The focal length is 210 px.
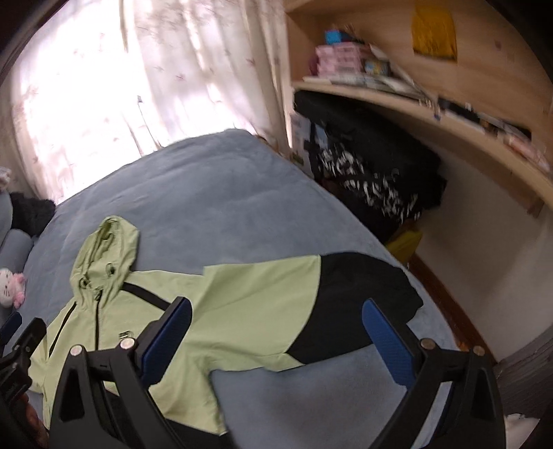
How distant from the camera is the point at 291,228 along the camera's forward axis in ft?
1.580

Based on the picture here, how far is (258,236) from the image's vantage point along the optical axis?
478 mm

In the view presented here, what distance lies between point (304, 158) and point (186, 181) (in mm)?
760

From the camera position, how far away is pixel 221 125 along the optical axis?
3.705ft

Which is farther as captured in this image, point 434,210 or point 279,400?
point 434,210

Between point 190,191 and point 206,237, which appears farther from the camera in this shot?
point 190,191

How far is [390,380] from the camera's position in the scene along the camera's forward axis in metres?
0.225

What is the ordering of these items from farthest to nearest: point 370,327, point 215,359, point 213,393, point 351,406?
1. point 215,359
2. point 213,393
3. point 351,406
4. point 370,327

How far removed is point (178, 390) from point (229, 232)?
363 mm

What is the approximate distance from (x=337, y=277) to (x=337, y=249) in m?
0.076

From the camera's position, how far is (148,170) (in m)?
0.830

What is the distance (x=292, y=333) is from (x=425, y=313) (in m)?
0.268

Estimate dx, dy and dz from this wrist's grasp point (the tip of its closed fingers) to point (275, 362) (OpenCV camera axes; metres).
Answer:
(-0.004, 0.145, 0.137)

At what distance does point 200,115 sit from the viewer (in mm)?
1039

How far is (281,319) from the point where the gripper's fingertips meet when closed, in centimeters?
22.4

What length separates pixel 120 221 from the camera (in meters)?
0.549

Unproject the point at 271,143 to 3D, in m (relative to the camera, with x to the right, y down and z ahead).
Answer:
(-0.037, -0.562, 1.183)

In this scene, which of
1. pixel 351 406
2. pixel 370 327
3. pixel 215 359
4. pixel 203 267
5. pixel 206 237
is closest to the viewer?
pixel 370 327

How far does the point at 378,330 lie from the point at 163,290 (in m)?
0.425

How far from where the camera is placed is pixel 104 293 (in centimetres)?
38.6

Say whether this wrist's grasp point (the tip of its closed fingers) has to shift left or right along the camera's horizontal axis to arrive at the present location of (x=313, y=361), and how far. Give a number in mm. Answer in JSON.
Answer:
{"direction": "right", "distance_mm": 51}

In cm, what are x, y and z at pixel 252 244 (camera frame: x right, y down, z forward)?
(-5.5, 1.6, 46.3)

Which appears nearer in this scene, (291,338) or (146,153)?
(291,338)

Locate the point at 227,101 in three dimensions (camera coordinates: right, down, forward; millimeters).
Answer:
(-289, -792, 1015)

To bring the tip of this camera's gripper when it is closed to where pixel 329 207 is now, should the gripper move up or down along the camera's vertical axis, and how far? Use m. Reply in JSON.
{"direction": "up", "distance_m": 0.113}

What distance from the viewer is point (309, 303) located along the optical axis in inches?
13.56

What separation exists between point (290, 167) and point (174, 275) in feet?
1.650
